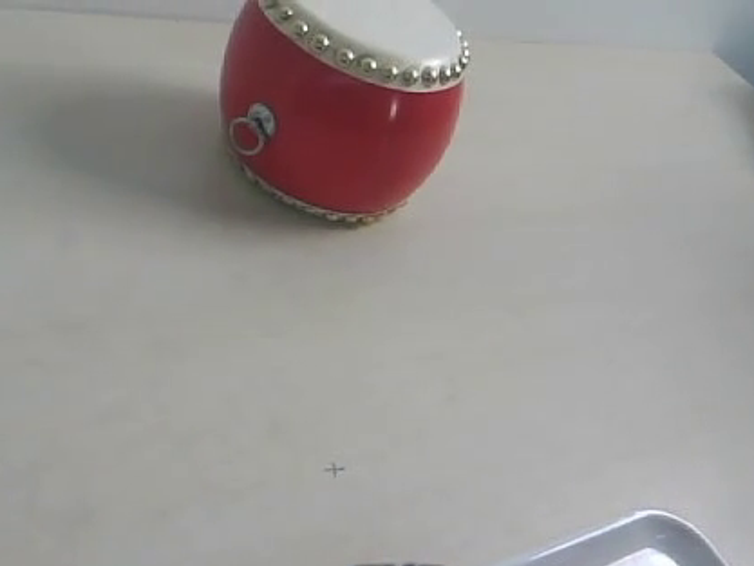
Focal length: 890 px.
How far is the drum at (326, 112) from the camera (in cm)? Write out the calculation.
True size ≈ 12.8 cm
Endpoints: (223, 112), (458, 112)
Size in pixels = 458 - 223 = 235 px
Distance = focal length · true size / size in pixels = 890 · 12.8 / 235 = 48.5 cm
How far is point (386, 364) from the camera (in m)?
0.455
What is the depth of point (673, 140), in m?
0.779
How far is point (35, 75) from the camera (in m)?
0.514
